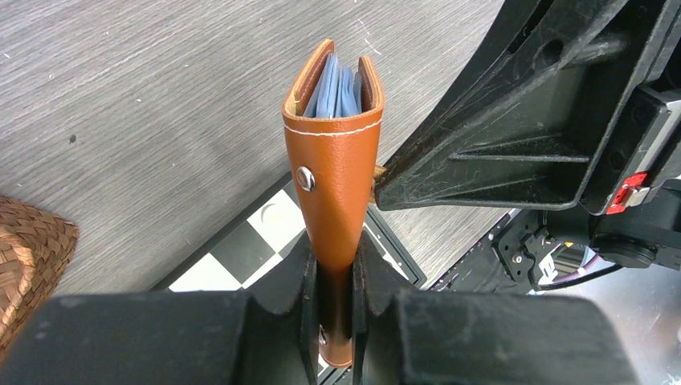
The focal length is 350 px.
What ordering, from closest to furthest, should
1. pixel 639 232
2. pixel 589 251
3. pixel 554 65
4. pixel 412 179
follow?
pixel 554 65, pixel 412 179, pixel 639 232, pixel 589 251

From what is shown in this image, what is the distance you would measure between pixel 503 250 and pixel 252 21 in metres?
0.362

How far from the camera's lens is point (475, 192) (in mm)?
147

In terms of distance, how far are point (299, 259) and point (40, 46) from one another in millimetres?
260

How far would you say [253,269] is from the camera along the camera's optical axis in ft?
0.867

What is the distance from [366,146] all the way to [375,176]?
6.1 centimetres

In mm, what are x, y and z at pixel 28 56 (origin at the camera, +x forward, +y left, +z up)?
(232, 210, 92)

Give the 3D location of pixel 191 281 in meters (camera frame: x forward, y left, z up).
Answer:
(0.248, 0.107, -0.064)

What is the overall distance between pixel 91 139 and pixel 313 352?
0.830 ft

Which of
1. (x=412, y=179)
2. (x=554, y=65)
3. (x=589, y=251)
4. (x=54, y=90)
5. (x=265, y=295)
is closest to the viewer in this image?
(x=265, y=295)

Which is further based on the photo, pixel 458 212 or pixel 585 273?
pixel 585 273

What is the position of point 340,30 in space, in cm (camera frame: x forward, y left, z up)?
(32.0, 0.0, 15.1)

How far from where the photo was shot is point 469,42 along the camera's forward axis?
0.380 m

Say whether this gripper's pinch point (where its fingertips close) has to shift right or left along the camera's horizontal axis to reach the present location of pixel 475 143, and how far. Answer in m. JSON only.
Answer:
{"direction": "right", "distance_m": 0.054}

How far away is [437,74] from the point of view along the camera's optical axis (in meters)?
0.367

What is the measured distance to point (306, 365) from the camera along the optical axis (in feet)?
0.231

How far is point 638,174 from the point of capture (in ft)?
0.397

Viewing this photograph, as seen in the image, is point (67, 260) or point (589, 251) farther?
point (589, 251)

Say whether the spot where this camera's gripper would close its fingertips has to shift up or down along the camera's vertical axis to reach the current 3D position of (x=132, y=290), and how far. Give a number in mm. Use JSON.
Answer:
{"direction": "down", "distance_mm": 57}

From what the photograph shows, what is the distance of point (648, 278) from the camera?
1.830 ft

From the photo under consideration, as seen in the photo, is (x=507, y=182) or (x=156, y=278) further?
(x=156, y=278)

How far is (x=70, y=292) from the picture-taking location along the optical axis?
250mm

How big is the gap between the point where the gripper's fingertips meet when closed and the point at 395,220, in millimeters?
217

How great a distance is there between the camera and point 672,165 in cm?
11.8

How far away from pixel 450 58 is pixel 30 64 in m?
0.362

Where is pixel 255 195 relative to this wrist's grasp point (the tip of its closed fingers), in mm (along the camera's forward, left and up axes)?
(150, 70, 17)

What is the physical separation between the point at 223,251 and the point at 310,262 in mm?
173
